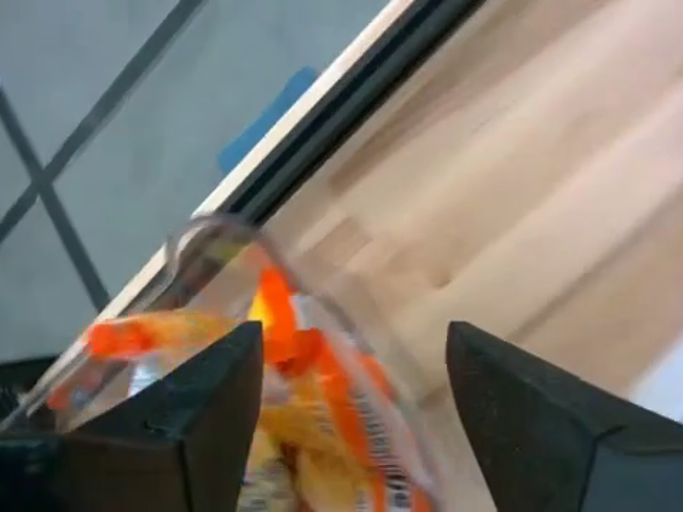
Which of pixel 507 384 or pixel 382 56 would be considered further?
pixel 382 56

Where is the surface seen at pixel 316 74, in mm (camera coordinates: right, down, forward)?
(-67, -476, 1209)

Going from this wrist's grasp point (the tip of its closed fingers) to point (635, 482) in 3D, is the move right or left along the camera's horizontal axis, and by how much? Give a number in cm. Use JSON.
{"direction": "right", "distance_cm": 3.0}

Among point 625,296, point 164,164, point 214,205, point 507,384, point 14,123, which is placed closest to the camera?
point 507,384

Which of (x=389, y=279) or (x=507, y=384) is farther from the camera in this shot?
(x=389, y=279)

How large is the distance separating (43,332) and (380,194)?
5.374 ft

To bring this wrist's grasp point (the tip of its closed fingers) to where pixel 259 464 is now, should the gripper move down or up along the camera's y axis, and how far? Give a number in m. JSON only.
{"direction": "down", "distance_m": 0.064}

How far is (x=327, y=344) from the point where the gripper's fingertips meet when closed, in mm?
48

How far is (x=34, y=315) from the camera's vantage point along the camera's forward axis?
1509mm

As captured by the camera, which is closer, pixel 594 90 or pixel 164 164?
pixel 594 90

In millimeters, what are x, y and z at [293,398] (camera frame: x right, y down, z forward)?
(-18, 52, 166)

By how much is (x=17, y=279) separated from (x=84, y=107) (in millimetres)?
648

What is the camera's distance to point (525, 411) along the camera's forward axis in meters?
0.075

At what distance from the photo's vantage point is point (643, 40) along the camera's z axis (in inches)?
8.42

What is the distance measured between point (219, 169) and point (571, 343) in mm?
1201

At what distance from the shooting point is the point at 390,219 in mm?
248

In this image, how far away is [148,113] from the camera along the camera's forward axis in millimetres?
1393

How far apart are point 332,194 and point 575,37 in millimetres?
139

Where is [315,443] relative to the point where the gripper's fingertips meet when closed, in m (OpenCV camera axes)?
(-0.014, 0.050, 0.062)

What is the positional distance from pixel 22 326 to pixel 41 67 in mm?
922

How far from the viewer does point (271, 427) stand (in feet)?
0.583

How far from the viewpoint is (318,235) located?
0.261 metres

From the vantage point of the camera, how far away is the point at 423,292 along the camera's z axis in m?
0.240

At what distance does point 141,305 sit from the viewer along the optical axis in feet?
0.962

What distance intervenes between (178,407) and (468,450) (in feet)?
0.646

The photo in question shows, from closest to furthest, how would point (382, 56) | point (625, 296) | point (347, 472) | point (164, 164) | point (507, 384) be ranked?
1. point (507, 384)
2. point (347, 472)
3. point (625, 296)
4. point (382, 56)
5. point (164, 164)

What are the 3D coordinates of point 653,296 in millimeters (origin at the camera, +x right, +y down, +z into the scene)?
(135, 18, 205)
